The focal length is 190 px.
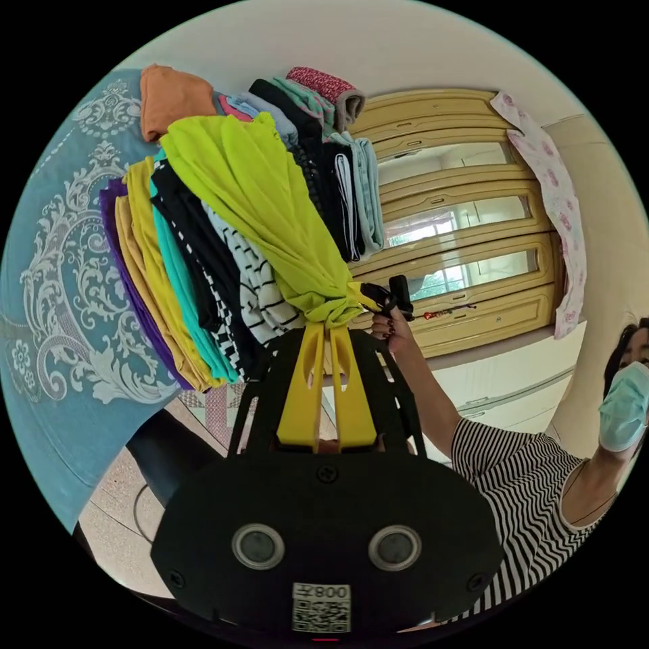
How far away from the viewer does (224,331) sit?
0.855 ft

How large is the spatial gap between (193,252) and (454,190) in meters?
1.772

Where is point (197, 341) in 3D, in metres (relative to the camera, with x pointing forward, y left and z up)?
(0.266, 0.211, -0.017)

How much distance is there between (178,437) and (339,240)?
0.748 meters

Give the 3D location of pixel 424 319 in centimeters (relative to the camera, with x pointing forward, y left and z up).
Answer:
(163.4, -90.3, 10.1)

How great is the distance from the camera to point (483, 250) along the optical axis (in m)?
1.204

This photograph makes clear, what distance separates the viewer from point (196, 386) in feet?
1.021

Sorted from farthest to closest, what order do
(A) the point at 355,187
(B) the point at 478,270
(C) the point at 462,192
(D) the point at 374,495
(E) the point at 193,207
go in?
(B) the point at 478,270 > (C) the point at 462,192 > (A) the point at 355,187 > (E) the point at 193,207 > (D) the point at 374,495

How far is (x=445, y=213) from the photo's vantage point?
1.188 m

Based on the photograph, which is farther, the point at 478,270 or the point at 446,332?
the point at 446,332

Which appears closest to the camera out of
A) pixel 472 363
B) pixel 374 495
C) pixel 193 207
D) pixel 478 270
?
pixel 374 495

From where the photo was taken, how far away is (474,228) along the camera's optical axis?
1.152 metres

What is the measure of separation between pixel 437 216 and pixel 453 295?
2.286 feet

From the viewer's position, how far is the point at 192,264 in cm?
23.5

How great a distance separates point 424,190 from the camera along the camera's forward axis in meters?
1.115

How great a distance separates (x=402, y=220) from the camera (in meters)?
1.314

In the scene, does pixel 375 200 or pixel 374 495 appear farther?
pixel 375 200

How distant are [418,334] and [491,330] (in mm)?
787

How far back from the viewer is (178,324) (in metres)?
0.267

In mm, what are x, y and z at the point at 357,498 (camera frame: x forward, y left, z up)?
(40, -9, -47)

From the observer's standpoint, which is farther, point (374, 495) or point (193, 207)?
point (193, 207)

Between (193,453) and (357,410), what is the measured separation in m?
0.370

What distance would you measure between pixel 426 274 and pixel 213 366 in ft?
5.418
